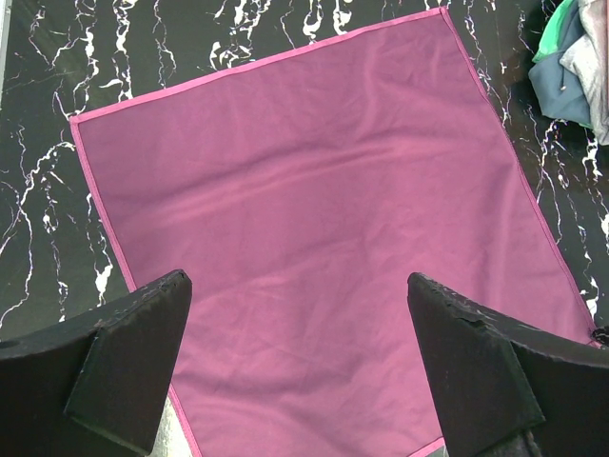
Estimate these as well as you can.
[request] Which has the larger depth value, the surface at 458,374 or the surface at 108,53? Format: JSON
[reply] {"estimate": "surface at 108,53"}
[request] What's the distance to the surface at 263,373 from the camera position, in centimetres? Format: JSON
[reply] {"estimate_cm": 38}
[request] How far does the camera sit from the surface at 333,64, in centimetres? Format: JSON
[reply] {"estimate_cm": 45}
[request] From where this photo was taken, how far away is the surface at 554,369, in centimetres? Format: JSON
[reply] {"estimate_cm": 7}
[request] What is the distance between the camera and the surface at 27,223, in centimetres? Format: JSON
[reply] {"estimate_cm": 37}
